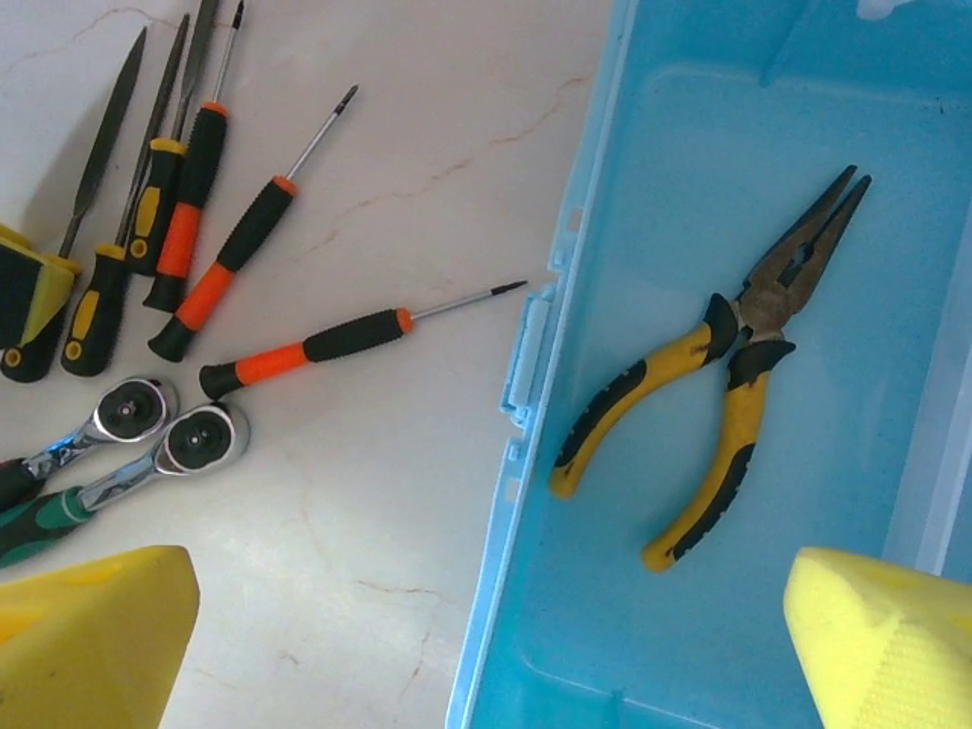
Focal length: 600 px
To make the pliers at (740, 415)'s bounding box enclose the ratchet wrenches at (167, 433) as well, do you extend it on the left or right side?
A) left B) right
A) left
To widen the gap between the pliers at (740, 415) and the ratchet wrenches at (167, 433), which way in the picture should the pliers at (740, 415) be slid, right or left?
A) left B) right
B) right
